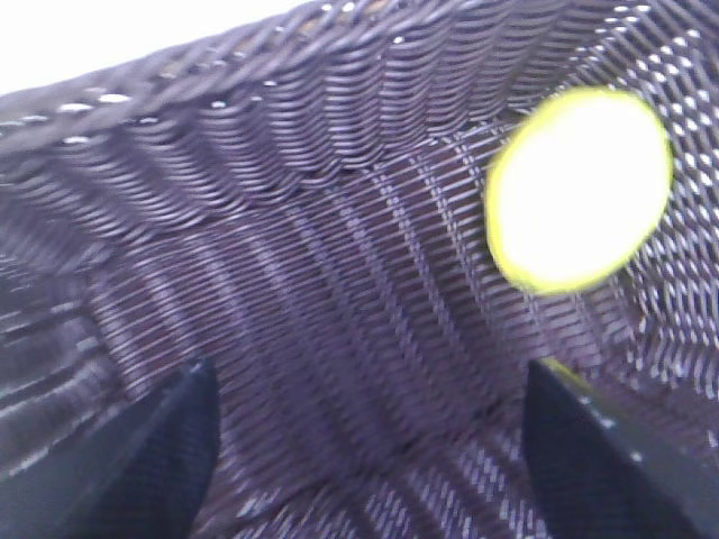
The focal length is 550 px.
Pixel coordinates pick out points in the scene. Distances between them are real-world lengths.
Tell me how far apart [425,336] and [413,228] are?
2.03 inches

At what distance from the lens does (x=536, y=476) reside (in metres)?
0.11

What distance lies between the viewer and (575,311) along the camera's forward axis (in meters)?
0.27

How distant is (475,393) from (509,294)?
0.05 m

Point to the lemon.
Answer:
(580, 191)

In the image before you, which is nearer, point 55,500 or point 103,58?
point 55,500

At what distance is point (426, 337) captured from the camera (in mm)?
262

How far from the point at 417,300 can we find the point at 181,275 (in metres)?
0.11

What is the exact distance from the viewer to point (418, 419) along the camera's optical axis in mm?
259

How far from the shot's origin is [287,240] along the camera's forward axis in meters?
0.26

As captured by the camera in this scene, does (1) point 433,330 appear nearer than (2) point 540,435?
No

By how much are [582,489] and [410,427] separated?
172 millimetres

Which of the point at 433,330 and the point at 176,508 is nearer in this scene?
the point at 176,508

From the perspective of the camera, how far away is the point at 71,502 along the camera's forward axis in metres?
0.07

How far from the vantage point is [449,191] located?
10.43 inches

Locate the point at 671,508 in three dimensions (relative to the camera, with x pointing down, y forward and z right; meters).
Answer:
(0.031, 0.068, 0.038)

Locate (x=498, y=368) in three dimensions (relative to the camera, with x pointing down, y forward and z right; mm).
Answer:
(55, 264, 65)

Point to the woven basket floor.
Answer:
(281, 134)

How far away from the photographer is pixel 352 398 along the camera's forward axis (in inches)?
10.14
